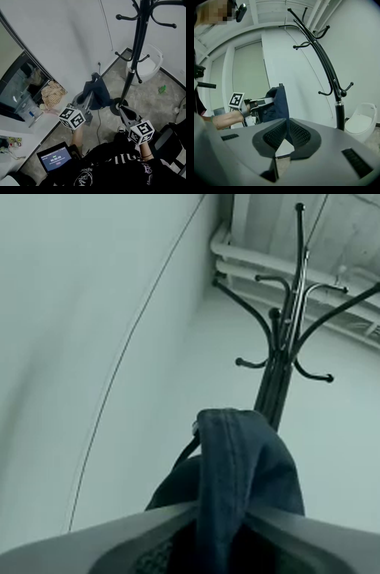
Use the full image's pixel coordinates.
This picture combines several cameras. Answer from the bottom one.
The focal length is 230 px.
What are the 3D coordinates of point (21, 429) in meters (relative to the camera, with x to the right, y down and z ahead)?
(-0.476, 0.125, 0.564)

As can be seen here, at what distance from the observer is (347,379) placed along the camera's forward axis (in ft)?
5.392

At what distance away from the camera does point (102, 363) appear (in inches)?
34.48

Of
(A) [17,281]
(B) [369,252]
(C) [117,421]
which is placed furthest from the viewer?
(B) [369,252]

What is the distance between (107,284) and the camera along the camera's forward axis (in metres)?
0.732

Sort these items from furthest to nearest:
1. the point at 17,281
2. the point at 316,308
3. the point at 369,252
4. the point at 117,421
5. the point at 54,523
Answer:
1. the point at 316,308
2. the point at 369,252
3. the point at 117,421
4. the point at 54,523
5. the point at 17,281

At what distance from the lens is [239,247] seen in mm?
1641

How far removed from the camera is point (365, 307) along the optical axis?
1.477 m

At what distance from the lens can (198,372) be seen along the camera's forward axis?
173.3 centimetres

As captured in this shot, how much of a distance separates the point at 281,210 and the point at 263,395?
171.5 cm

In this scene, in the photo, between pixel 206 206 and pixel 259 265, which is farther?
pixel 259 265

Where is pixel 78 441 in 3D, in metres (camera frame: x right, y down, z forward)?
(-0.454, 0.230, 0.869)

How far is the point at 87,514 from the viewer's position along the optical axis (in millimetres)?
1079

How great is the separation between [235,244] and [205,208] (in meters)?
0.475

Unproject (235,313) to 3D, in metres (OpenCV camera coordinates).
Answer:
(0.379, -0.607, 1.861)

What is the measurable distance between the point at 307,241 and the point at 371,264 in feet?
1.880

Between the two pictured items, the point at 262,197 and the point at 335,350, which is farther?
the point at 335,350

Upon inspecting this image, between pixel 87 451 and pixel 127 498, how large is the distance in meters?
0.746

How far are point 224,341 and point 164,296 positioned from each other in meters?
0.741

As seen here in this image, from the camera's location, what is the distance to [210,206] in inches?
51.54

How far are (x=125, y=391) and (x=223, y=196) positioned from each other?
1590mm

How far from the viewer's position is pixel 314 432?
5.092ft
